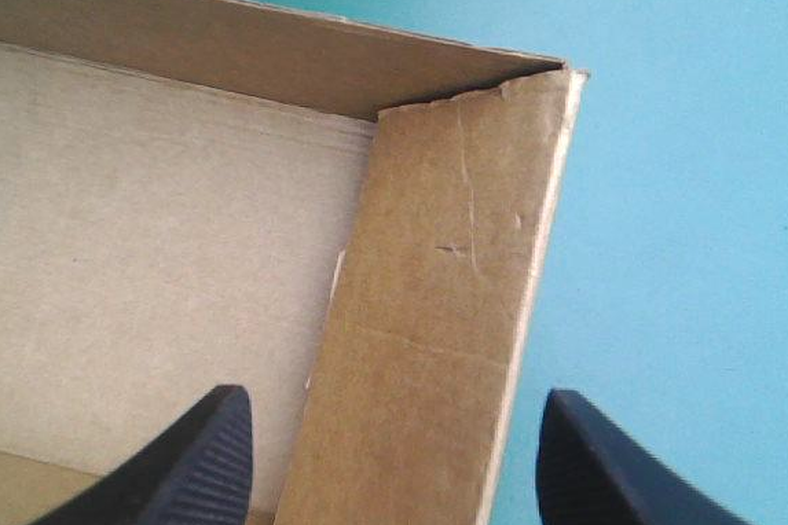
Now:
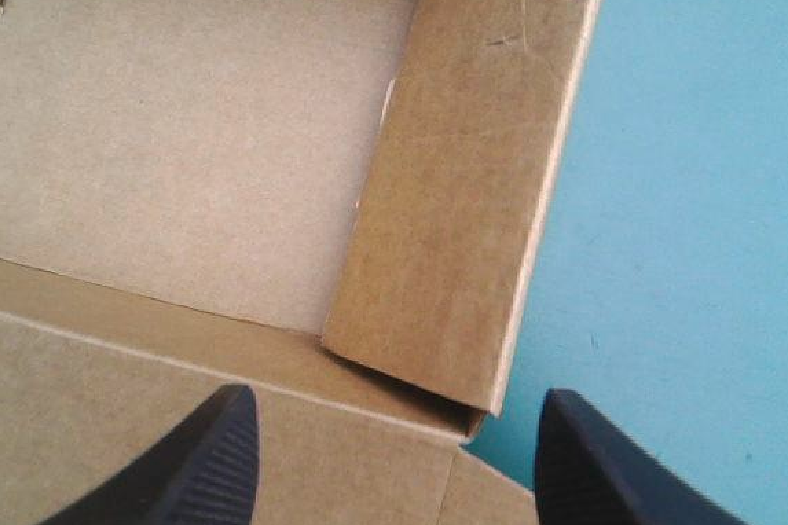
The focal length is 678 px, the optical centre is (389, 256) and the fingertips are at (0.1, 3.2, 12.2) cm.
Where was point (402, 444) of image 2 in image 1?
out of view
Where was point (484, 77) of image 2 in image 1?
[434, 284]
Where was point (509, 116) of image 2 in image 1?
[460, 339]
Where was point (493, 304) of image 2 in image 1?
out of view
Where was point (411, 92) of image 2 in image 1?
[361, 273]
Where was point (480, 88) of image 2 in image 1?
[430, 295]
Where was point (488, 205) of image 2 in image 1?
[441, 439]
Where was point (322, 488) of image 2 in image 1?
out of view
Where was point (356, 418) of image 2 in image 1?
out of view
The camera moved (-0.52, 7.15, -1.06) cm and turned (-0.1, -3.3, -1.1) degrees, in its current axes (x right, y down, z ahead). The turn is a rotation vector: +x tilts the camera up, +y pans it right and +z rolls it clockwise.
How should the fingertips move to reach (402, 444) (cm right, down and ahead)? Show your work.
Same point in image 1: out of view, so can't triangulate
Depth by eye ≈ 18.2 cm
Right of the camera = (x − centre x) × depth ÷ focal length = (402 − 389) × 18.2 ÷ 678 = 0.3 cm
Down from the camera = (y − centre y) × depth ÷ focal length = (444 − 256) × 18.2 ÷ 678 = 5.0 cm
Offset = (right, down, depth) − fingertips = (0.3, 5.0, 18.2) − (0.1, 3.2, 12.2) = (0.2, 1.8, 6.0) cm
Between the fingers? no
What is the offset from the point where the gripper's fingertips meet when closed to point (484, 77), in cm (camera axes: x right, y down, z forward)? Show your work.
Same point in image 1: (434, 284)
Lens distortion: small
Corrected for the turn = (434, 284) rotated by (0.1, 3.3, 1.1) degrees = (473, 284)
Parallax in y = 284 − 77 = 207 px
Pixels from centre = 284 − 256 = 28 px
Depth = (focal length × move down − pixels from centre × move ahead) ÷ parallax = (678 × 7.15 − 28 × (-1.06)) ÷ 207 = (4847.7 − (-29.68)) ÷ 207 = 4877.38 ÷ 207 = 23.6 cm
Right of the camera = (x − centre x) × depth ÷ focal length = (484 − 389) × 23.6 ÷ 678 = 3.3 cm
Down from the camera = (y − centre y) × depth ÷ focal length = (77 − 256) × 23.6 ÷ 678 = -6.2 cm
Offset = (right, down, depth) − fingertips = (3.3, -6.2, 23.6) − (0.1, 3.2, 12.2) = (3.2, -9.4, 11.4) cm
Between the fingers? no
